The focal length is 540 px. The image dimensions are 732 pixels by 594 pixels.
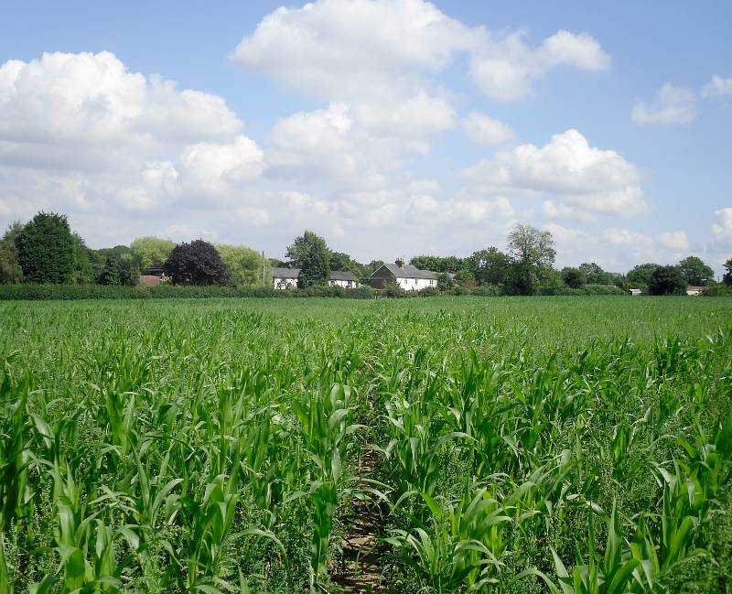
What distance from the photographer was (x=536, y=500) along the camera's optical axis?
3867 millimetres

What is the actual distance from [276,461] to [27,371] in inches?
101

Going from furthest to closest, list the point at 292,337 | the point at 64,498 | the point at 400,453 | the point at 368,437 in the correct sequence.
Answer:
the point at 292,337
the point at 368,437
the point at 400,453
the point at 64,498

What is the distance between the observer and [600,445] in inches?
189

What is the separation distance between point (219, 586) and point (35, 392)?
298cm

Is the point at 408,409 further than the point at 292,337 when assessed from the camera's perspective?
No

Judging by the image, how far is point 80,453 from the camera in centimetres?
399

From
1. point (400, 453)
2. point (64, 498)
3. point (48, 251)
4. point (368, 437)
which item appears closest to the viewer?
point (64, 498)

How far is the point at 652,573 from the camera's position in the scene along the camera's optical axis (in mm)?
2764

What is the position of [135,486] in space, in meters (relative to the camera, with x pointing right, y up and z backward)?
(-1.83, -1.51, -4.27)

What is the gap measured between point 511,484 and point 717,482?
58.5 inches

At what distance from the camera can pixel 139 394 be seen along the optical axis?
17.9ft

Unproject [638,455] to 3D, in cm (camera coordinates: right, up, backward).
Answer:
(234, -136, -462)

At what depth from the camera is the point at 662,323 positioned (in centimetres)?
2062

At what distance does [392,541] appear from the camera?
3338mm

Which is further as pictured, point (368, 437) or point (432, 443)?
point (368, 437)

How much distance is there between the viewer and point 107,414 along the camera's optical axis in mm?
4773

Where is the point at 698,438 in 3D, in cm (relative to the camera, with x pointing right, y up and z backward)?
(291, -124, -470)

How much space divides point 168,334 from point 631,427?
33.7ft

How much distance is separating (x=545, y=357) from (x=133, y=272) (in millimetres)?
76161

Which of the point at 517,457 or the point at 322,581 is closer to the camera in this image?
the point at 322,581

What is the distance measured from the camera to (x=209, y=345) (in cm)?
1052

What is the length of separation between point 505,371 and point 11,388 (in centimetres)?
569
